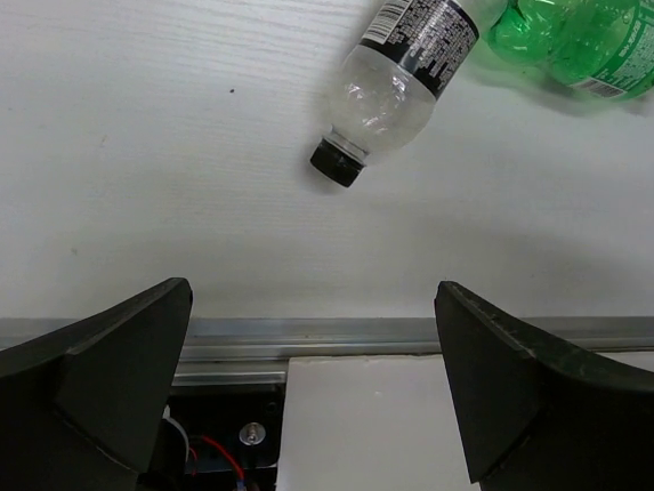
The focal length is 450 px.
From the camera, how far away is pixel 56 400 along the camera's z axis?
7.9 centimetres

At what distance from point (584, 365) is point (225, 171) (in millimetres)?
241

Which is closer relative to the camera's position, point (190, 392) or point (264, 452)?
point (190, 392)

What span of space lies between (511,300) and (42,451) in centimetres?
34.3

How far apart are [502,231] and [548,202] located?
0.042 metres

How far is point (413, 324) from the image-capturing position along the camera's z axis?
0.346 metres

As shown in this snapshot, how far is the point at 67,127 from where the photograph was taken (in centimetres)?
25.6

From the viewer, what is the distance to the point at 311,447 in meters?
0.347

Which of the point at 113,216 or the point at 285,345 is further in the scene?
the point at 285,345

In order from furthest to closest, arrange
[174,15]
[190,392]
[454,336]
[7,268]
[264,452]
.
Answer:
[264,452] > [190,392] > [7,268] > [174,15] > [454,336]

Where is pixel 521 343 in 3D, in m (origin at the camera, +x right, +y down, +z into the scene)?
(0.039, 0.020, 0.090)

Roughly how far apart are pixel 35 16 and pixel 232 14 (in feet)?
0.342

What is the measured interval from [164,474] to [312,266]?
0.514 ft

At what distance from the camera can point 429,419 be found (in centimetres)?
36.5

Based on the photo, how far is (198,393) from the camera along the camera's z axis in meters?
0.322

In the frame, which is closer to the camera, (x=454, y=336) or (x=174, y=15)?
(x=454, y=336)

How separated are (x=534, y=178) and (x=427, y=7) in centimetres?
16.3

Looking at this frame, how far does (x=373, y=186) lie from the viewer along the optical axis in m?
0.304

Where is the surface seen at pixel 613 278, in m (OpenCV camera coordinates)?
(0.240, 0.027, 0.372)

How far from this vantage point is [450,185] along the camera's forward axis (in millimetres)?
316

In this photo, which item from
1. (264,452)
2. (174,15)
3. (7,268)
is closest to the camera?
(174,15)

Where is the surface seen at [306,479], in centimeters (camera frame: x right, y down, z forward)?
(-1.6, 18.4, 35.4)

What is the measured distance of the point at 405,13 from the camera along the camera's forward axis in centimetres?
22.7
